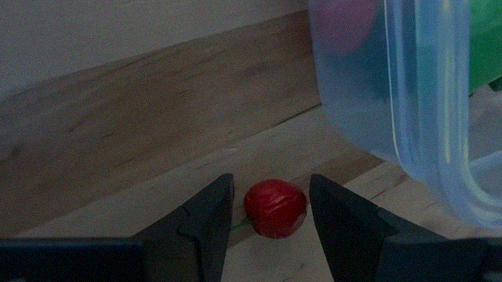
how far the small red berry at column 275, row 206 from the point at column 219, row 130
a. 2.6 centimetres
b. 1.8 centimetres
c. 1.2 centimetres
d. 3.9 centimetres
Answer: d.
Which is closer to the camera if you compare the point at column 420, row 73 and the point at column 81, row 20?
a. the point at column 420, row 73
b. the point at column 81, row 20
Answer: a.
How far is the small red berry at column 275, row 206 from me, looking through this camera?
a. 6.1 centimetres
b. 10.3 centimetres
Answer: b.
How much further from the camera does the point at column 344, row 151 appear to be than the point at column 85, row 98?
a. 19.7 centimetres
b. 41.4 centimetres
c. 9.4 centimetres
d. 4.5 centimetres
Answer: d.
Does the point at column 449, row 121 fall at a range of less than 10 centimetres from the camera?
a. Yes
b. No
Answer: a.
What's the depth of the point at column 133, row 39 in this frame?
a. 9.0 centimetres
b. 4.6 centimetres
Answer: a.
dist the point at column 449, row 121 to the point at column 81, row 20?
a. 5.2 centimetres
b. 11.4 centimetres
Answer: b.
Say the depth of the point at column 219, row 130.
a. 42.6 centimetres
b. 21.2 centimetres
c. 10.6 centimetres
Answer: c.
